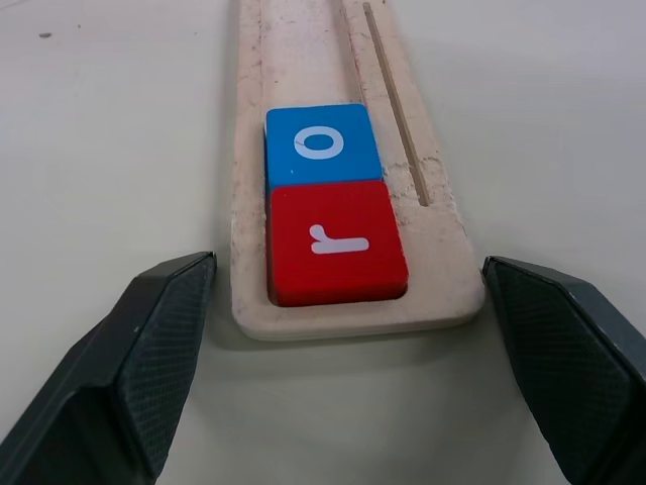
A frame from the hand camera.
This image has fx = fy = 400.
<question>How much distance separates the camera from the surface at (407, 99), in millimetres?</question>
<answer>128 millimetres.</answer>
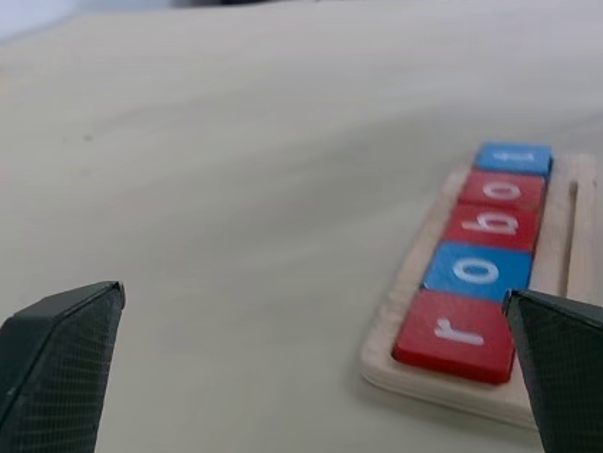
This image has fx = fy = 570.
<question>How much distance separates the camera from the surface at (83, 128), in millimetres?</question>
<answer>378 millimetres.</answer>
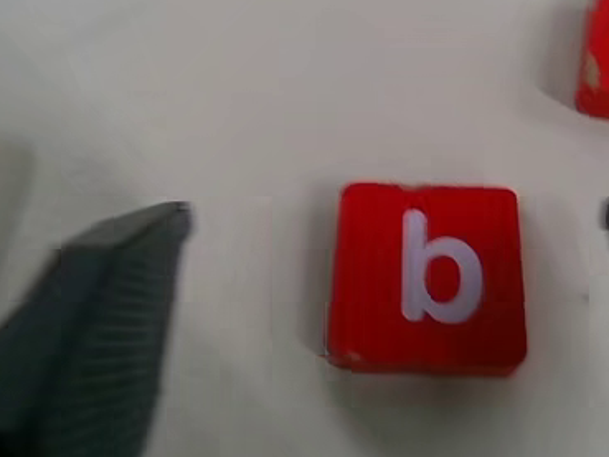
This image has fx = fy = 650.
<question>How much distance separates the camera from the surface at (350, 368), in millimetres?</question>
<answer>106 millimetres.</answer>
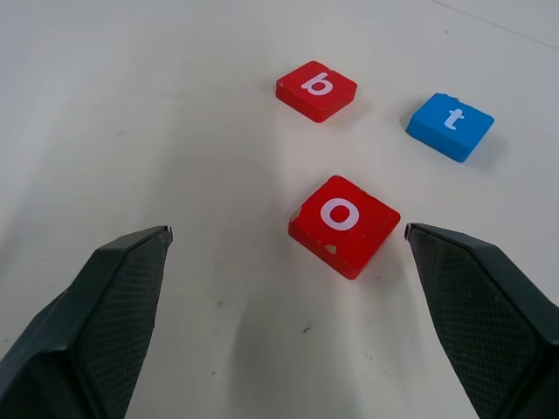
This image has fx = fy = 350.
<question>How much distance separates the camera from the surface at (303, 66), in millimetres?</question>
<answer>181 millimetres.</answer>
